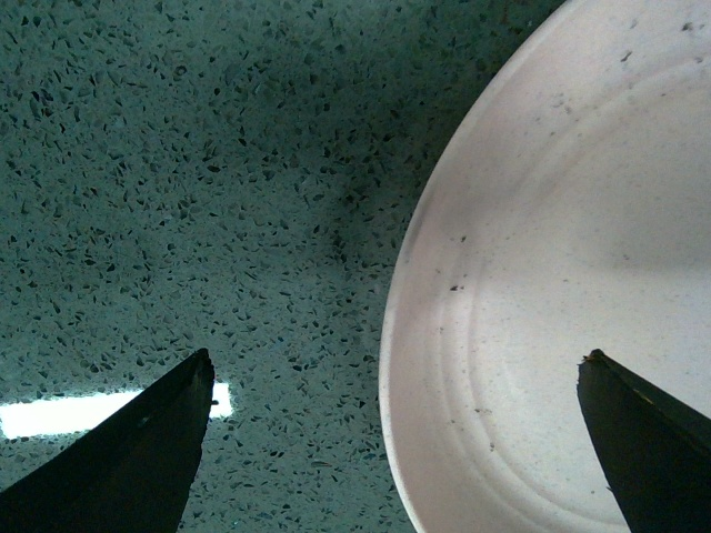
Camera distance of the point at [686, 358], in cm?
That's 14 cm.
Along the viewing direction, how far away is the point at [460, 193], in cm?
About 12 cm from the camera.
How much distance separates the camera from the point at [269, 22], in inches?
The depth is 4 in.
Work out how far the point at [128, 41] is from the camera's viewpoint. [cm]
The point at [128, 41] sits about 11 cm away.
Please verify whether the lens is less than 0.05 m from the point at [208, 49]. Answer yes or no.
no
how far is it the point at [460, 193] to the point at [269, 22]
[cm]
roughly 7 cm
